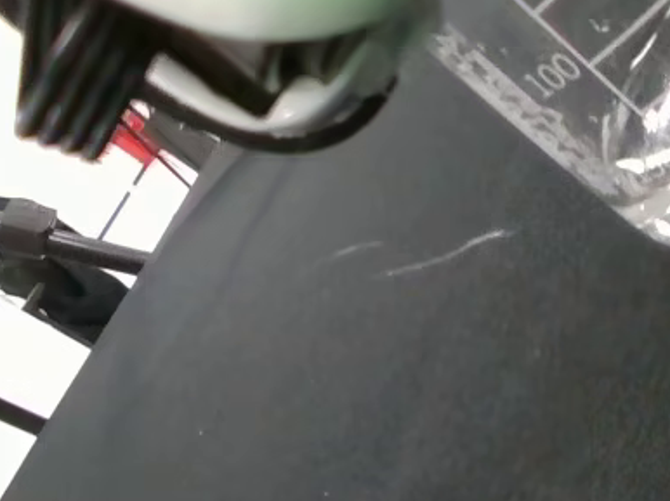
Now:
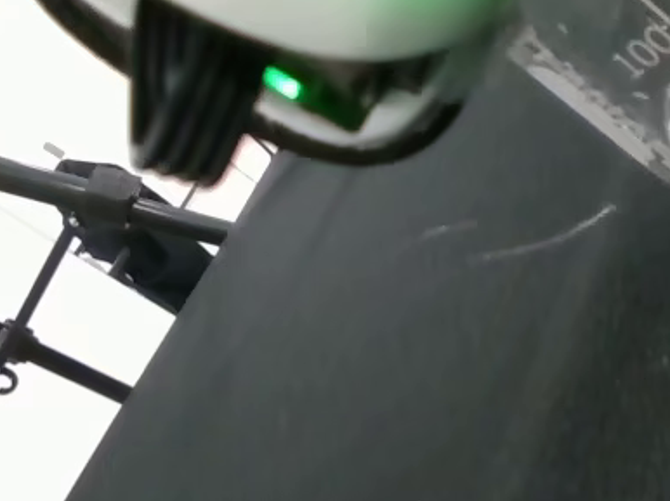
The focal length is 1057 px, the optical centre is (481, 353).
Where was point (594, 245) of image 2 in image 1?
[480, 259]
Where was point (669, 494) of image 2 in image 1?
[531, 461]
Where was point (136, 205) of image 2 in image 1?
[51, 237]
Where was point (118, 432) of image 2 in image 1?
[36, 458]
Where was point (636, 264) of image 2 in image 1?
[513, 274]
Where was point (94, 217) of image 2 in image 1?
[8, 248]
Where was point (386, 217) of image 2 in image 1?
[299, 241]
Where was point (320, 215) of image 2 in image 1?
[236, 242]
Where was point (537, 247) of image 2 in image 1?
[432, 263]
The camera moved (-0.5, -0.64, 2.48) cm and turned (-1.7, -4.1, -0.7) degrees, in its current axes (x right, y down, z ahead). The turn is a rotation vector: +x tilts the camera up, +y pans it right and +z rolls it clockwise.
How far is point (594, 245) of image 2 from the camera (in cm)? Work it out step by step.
Match in image 1: (480, 259)
Lens distortion: small
Corrected for the turn = (480, 259) rotated by (1.7, 4.1, 0.7) degrees = (557, 227)
Shift in x = 557 - 594 = -37 px
Pixels from centre = 557 - 481 = 76 px
Depth = (focal length × move right - pixels from centre × move ahead) / shift = (1057 × (-0.5) - 76 × 2.48) / (-37) = (-528.5 - 188.48) / (-37) = -716.98 / (-37) = 19.4 cm
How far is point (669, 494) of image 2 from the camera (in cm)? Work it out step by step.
Match in image 1: (531, 461)
Lens distortion: small
Corrected for the turn = (531, 461) rotated by (1.7, 4.1, 0.7) degrees = (606, 431)
Shift in x = 606 - 669 = -63 px
Pixels from centre = 606 - 481 = 125 px
Depth = (focal length × move right - pixels from centre × move ahead) / shift = (1057 × (-0.5) - 125 × 2.48) / (-63) = (-528.5 - 310) / (-63) = -838.5 / (-63) = 13.3 cm
